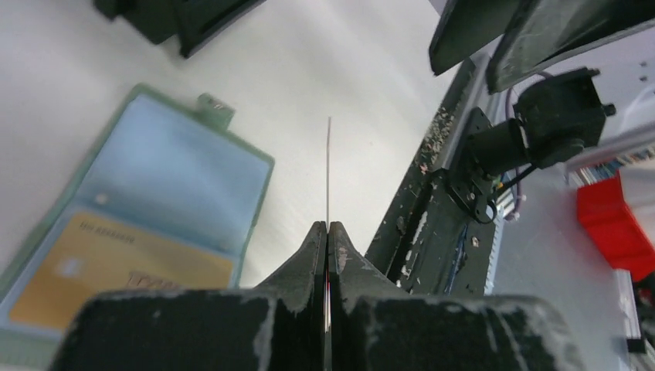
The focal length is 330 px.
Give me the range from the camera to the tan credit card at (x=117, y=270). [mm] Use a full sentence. Measured from the camera, the tan credit card at (x=117, y=270) is 163 mm away.
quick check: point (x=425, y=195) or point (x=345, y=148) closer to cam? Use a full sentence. Of point (x=425, y=195) and point (x=345, y=148), nearest the camera position is point (x=345, y=148).
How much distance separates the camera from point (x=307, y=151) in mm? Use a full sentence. Seen from the camera, point (x=307, y=151) lies at a depth of 285 mm.
